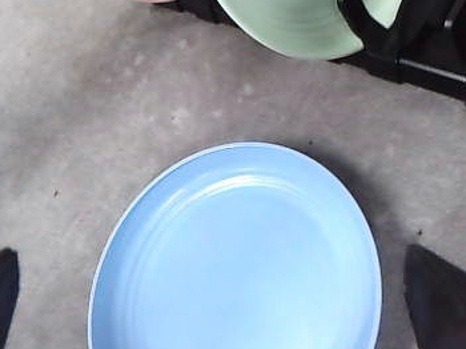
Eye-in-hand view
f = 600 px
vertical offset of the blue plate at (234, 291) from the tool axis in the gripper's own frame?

down: 16.9 cm

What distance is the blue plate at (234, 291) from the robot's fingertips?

27.5 cm

